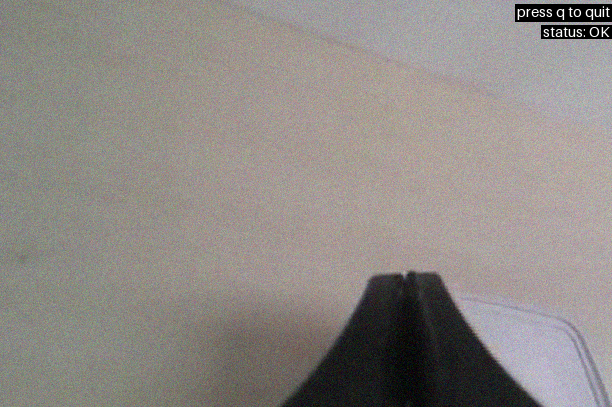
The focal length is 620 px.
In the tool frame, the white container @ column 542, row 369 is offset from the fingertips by 11.7 cm right, 27.5 cm down and 31.8 cm forward.
